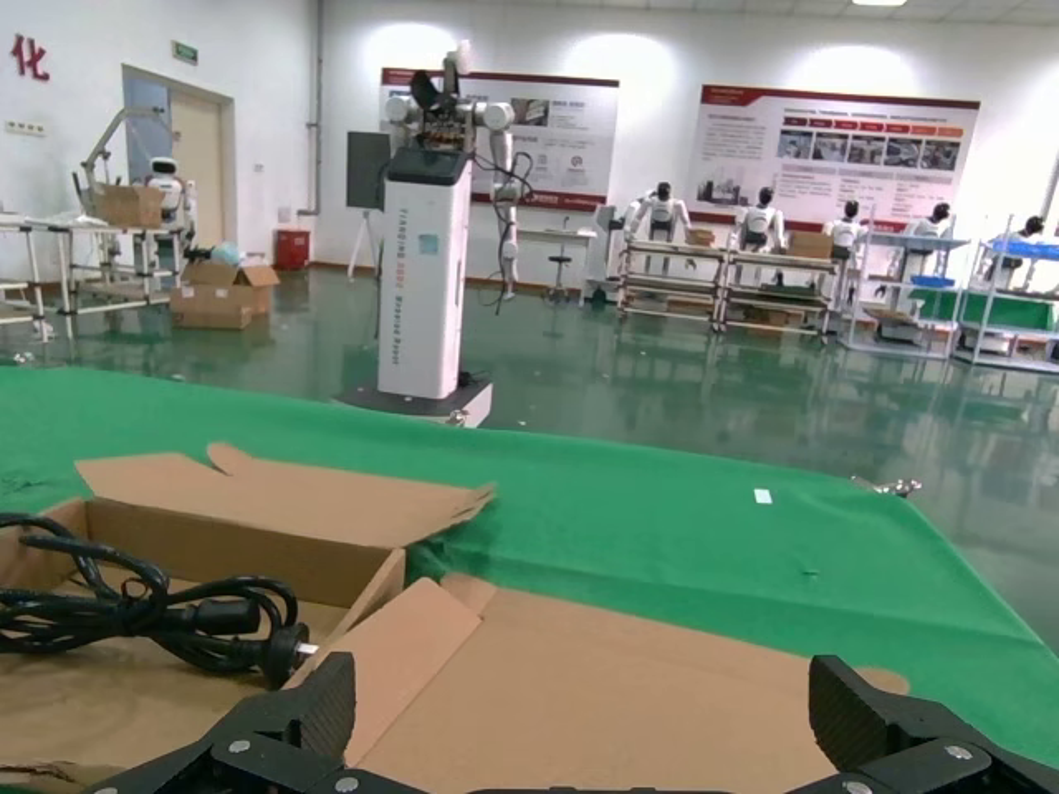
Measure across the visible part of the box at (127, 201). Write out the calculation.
Real span ≈ 28.5 cm
Endpoints: (127, 186), (127, 227)
Apparent span = 227 - 186 = 41 px
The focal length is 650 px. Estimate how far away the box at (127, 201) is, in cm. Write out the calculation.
Depth = focal length × real span / apparent span = 650 × 28.5 / 41 = 451.8 cm
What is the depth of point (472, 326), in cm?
528.7
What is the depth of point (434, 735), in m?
0.33
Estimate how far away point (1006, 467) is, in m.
3.24
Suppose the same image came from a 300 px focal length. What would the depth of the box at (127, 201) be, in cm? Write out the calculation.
Depth = focal length × real span / apparent span = 300 × 28.5 / 41 = 208.5 cm
